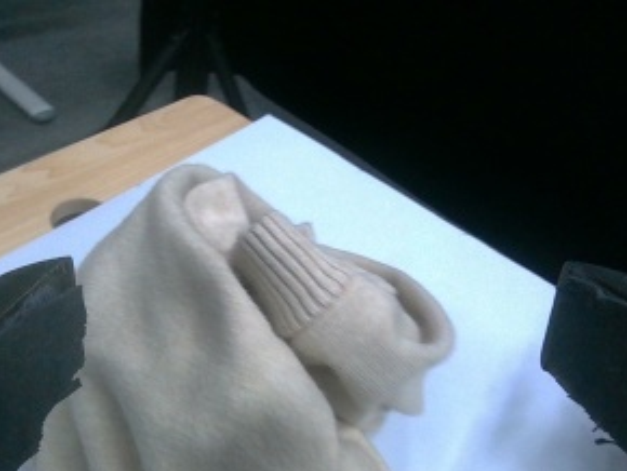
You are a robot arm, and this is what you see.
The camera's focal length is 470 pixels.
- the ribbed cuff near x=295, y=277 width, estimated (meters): 0.041
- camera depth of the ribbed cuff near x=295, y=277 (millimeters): 178
